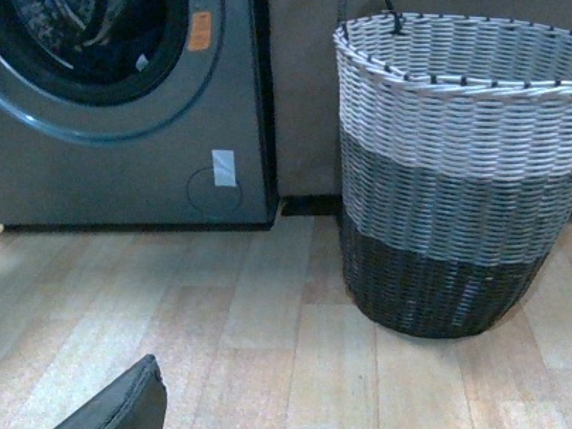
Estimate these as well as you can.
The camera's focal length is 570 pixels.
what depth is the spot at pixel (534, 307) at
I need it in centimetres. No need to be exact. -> 92 centimetres
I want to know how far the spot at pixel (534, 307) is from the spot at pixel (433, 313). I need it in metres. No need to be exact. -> 0.21 metres
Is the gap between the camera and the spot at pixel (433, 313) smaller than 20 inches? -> no
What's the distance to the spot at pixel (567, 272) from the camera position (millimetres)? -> 995 millimetres
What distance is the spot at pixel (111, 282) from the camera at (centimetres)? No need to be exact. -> 106 centimetres
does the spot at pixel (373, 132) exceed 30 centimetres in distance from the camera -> yes
